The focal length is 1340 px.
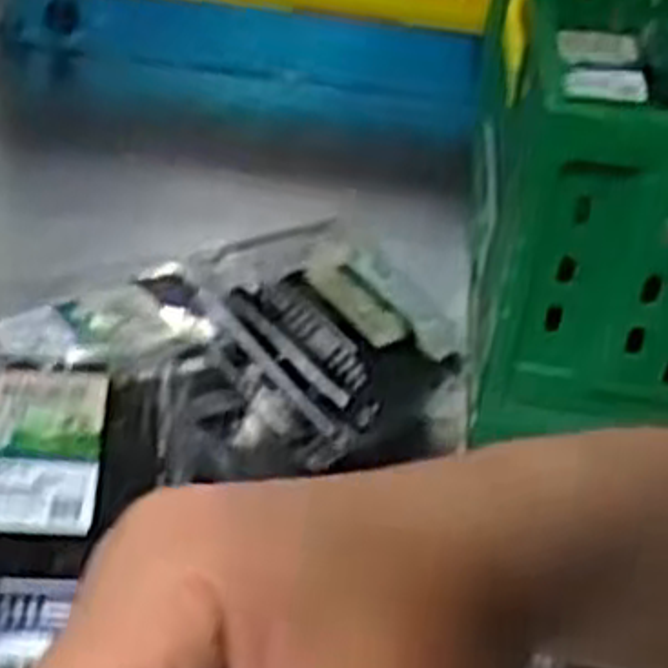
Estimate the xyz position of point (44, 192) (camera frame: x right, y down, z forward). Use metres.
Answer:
(-0.242, -0.118, 1.106)

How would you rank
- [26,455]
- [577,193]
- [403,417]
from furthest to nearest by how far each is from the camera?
[403,417] > [577,193] > [26,455]

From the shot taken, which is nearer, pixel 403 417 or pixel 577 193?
pixel 577 193

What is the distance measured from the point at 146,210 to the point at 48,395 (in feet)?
1.742

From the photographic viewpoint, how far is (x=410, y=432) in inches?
30.26

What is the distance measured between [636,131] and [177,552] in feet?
1.624

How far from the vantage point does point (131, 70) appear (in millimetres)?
1163

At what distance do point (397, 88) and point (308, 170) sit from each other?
0.357ft

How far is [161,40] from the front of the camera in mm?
1167

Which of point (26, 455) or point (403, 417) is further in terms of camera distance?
point (403, 417)

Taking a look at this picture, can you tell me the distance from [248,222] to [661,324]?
1.630ft

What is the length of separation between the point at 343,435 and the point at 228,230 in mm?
498

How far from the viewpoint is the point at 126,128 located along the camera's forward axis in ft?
3.714

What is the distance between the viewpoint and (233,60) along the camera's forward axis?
3.816ft

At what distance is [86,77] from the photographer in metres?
1.159

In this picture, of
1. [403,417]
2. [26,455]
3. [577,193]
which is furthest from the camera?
[403,417]

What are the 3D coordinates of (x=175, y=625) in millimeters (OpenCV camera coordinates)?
(-24, 44, 197)

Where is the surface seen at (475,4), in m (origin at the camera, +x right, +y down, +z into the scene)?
(0.130, -0.305, 1.269)

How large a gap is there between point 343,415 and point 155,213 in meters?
0.508

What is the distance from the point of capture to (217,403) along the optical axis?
2.425 feet

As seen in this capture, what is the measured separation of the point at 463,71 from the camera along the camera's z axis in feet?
3.866

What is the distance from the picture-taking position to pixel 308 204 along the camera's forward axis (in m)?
1.142
